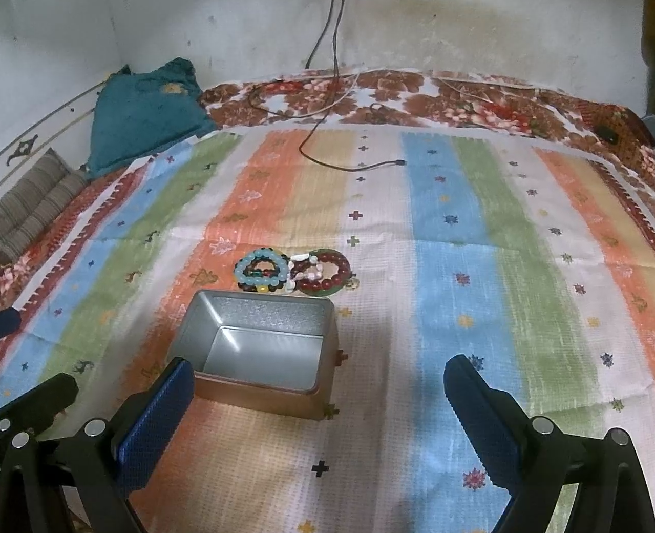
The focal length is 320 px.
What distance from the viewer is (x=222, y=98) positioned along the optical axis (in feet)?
3.02

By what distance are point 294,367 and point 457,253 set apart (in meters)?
0.25

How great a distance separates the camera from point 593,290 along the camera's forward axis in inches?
12.88

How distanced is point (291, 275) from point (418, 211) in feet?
0.71

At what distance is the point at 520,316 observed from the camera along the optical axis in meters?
0.32

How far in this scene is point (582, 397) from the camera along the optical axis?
0.23 meters

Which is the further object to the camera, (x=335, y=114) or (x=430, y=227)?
(x=335, y=114)

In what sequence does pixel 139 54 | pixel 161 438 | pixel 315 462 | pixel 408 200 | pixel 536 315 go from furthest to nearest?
pixel 139 54 → pixel 408 200 → pixel 536 315 → pixel 315 462 → pixel 161 438

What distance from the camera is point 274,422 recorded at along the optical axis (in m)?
0.26

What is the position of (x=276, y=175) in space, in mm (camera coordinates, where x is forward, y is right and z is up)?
(572, -95, 171)

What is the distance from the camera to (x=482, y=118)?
722 millimetres

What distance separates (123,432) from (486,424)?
4.00 inches

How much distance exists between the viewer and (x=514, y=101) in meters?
0.73

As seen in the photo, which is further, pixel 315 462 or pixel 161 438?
pixel 315 462

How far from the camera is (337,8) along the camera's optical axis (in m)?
0.76

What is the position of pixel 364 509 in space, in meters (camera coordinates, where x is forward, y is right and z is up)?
(0.196, 0.030, -0.194)

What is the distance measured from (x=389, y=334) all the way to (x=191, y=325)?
0.664 ft
